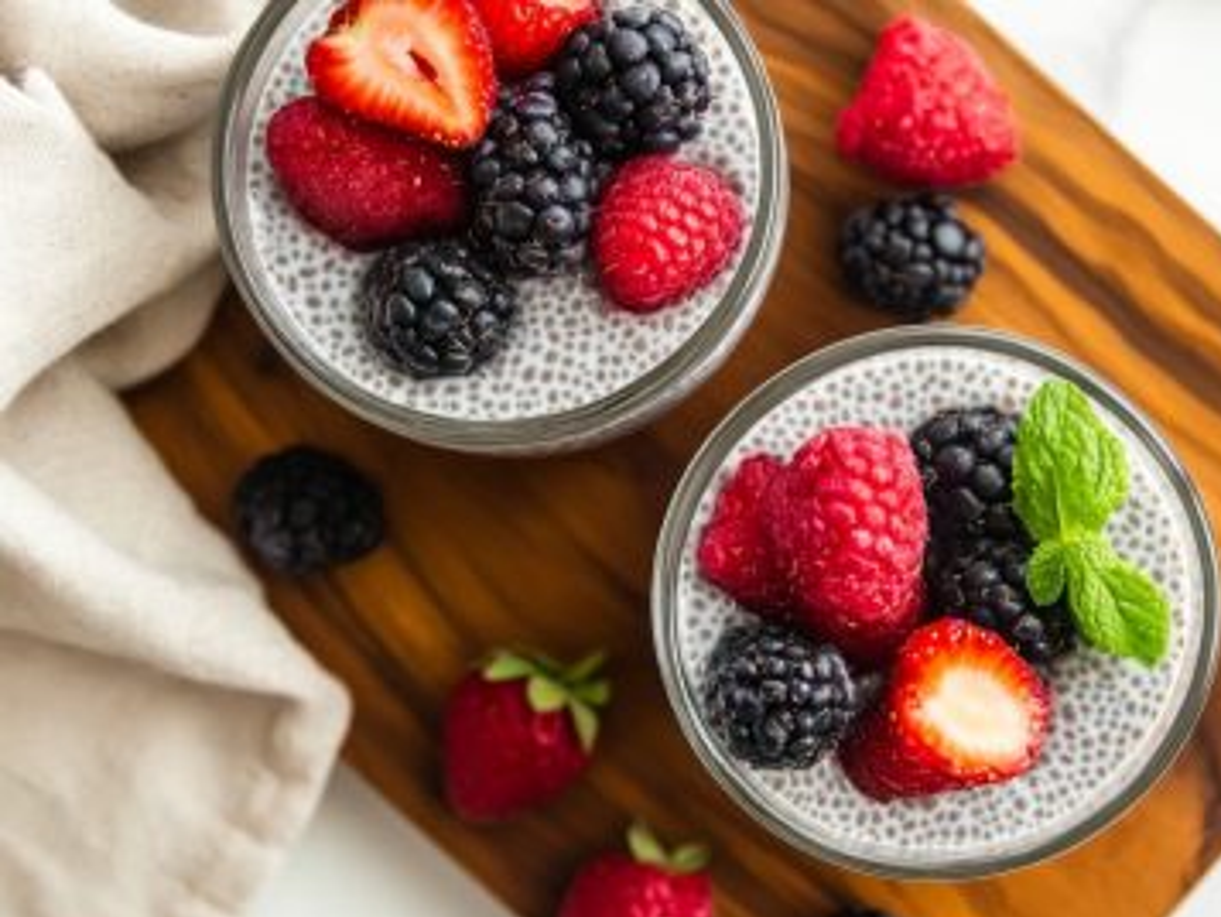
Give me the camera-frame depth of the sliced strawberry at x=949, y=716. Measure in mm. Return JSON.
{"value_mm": 430}
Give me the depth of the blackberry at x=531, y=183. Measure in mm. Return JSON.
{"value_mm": 430}
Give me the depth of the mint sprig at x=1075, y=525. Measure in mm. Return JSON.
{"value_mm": 434}
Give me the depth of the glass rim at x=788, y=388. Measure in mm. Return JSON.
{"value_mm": 460}
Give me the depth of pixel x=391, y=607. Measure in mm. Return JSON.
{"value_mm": 507}
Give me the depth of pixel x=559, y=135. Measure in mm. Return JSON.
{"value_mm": 434}
